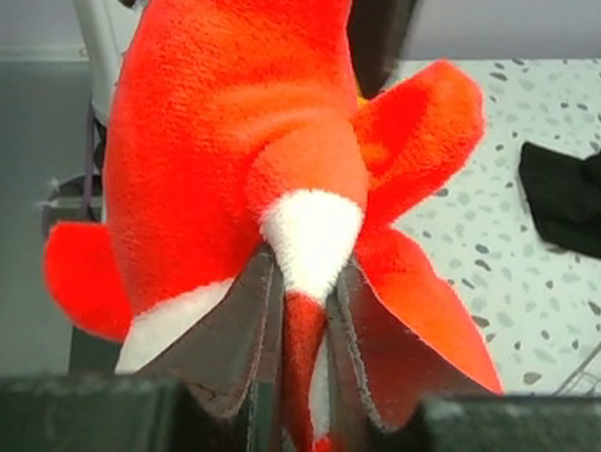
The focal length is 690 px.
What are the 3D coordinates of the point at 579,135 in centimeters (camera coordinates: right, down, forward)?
(38.0, -12.3, 91.6)

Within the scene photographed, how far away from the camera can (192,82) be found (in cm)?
15.0

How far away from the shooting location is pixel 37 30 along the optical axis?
2.926 ft

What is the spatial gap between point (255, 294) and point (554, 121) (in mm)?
910

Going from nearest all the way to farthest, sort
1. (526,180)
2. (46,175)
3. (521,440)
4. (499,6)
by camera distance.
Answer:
(521,440), (46,175), (526,180), (499,6)

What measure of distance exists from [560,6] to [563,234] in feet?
1.284

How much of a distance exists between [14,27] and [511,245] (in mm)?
685

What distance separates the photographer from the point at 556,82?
3.224 ft

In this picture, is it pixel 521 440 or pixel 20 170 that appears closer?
pixel 521 440

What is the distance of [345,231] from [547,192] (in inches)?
29.11

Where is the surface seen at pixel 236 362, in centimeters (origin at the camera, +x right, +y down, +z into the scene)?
(-0.8, 1.6, 8.3)

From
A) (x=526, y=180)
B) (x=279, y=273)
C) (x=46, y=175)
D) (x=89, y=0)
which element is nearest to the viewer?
(x=279, y=273)

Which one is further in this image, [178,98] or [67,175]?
[67,175]

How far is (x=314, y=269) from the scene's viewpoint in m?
0.125

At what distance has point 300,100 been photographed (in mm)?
154

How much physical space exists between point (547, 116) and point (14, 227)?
69.4 cm

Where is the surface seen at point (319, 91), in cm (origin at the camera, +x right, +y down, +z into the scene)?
(0.4, -3.1, 15.6)

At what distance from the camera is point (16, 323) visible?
65.9 centimetres

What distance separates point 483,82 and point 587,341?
41.2cm

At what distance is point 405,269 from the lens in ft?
0.504

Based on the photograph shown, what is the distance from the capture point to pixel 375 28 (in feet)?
0.658

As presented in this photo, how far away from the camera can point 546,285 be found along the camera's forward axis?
29.74 inches

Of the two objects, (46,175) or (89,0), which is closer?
(89,0)
